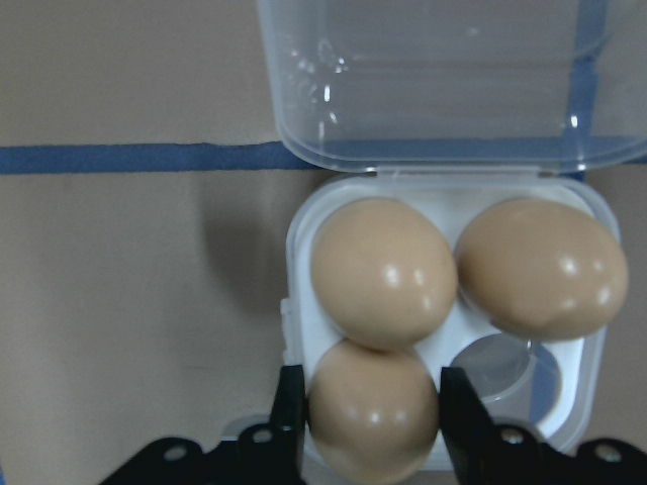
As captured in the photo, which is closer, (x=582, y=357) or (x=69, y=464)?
(x=582, y=357)

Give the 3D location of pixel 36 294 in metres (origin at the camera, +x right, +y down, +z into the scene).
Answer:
(-0.115, 0.020, 0.185)

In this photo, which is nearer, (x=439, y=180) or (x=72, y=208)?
(x=439, y=180)

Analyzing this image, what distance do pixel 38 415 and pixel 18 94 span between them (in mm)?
131

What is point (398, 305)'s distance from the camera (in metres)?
0.122

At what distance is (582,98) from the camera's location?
169mm

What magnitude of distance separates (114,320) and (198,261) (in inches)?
1.71

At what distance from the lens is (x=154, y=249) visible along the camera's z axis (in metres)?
0.180

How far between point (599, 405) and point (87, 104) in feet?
0.775

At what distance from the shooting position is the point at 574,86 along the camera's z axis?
0.167m

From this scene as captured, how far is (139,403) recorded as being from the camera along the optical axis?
0.197 m

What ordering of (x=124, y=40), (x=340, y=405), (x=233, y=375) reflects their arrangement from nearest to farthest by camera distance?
(x=340, y=405) → (x=124, y=40) → (x=233, y=375)

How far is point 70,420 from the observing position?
19.9 centimetres

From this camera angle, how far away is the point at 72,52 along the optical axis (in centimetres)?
16.2

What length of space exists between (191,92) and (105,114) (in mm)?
32

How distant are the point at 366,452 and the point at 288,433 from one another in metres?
0.027

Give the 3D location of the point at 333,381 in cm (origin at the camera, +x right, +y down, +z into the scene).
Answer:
(0.2, 4.1, 13.8)

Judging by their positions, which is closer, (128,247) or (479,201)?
(479,201)

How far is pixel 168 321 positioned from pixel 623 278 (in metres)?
0.158

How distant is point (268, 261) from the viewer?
0.598 feet

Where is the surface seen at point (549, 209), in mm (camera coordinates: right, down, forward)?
(62, -9, 131)

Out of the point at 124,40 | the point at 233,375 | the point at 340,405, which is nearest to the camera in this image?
the point at 340,405

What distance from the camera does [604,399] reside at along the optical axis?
0.198 metres
